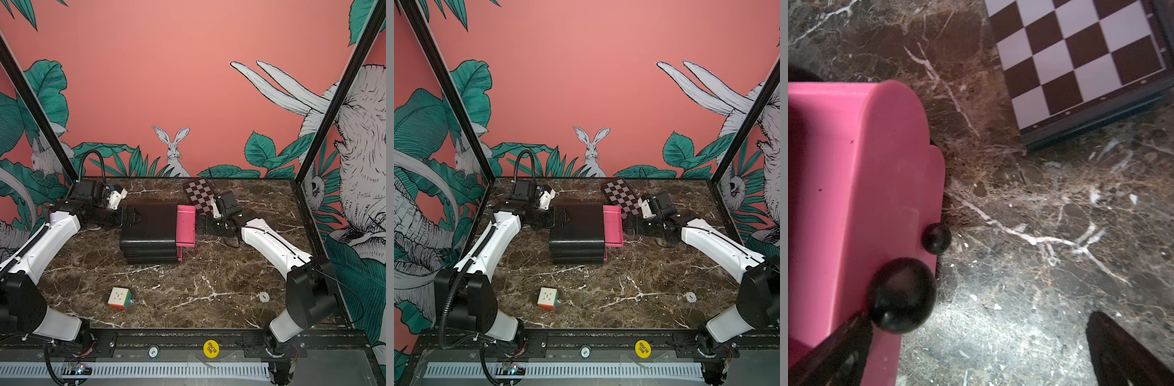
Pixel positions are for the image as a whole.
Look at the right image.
**Question:** so is the folded chessboard at (x=1082, y=60) left of the tool tip or what
Return a boolean.
**Answer:** False

**Question:** What is the depth value of the folded chessboard at (x=1082, y=60)?
**Answer:** 0.178 m

